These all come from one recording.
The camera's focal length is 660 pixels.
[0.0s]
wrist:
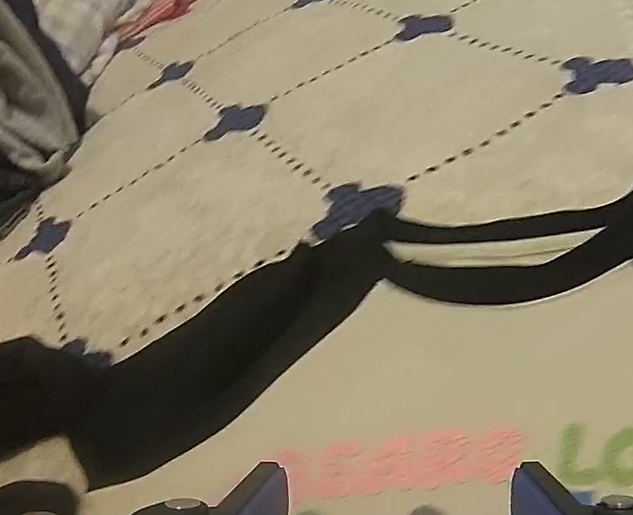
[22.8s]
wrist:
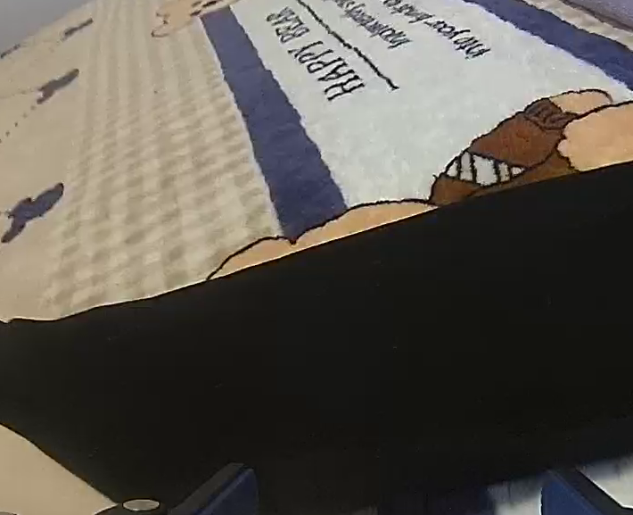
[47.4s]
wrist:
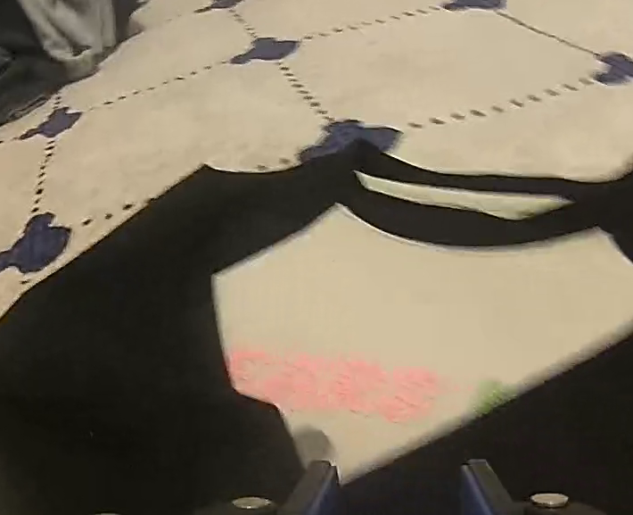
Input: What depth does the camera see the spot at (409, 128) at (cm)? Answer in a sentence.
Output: I'd estimate 40.3 cm.
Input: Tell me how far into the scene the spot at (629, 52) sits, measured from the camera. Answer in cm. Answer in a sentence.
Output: I'd estimate 44.6 cm.
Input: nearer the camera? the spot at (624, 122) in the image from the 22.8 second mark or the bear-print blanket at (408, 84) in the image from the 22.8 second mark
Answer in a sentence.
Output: The spot at (624, 122) in the image from the 22.8 second mark sits closer.
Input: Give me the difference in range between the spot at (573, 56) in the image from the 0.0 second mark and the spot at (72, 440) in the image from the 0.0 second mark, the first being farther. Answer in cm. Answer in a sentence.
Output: The spot at (573, 56) in the image from the 0.0 second mark is 15.4 cm farther back.
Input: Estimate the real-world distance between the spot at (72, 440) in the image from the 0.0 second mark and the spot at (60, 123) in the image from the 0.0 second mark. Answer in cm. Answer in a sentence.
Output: They're about 44.8 cm apart.
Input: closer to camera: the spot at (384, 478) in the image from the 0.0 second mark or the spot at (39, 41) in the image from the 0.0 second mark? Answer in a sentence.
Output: The spot at (384, 478) in the image from the 0.0 second mark is closest.
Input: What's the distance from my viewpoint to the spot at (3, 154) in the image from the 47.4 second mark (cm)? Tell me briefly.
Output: 53.4 cm, roughly.
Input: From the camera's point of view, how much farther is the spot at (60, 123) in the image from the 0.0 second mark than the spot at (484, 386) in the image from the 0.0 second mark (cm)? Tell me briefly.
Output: By about 40.1 cm.
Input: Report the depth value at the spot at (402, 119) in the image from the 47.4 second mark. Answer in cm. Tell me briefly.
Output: Around 41.7 cm.
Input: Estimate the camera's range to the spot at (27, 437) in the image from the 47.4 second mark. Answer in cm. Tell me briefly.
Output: Around 23.9 cm.
